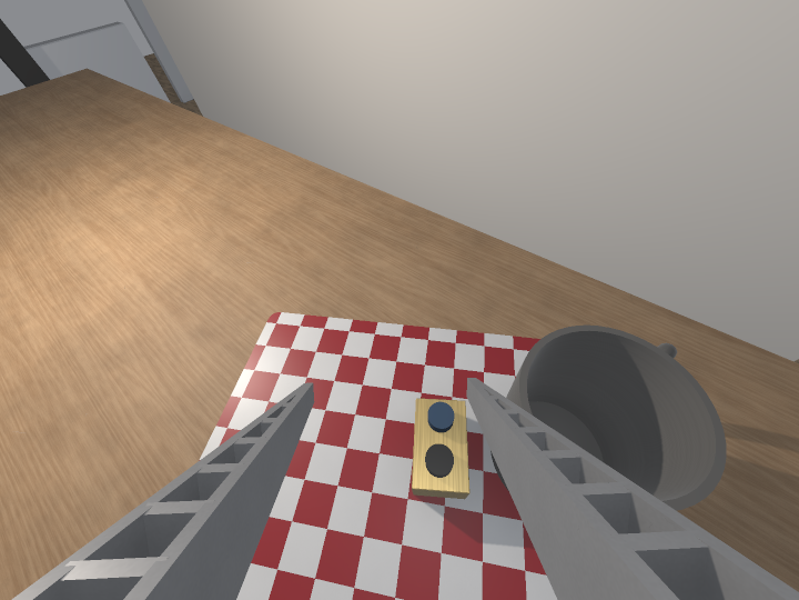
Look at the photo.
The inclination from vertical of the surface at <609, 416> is 1 deg.
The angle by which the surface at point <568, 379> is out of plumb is 1 deg.
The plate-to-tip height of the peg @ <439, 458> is 1 cm.
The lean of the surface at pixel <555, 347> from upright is 1 deg.
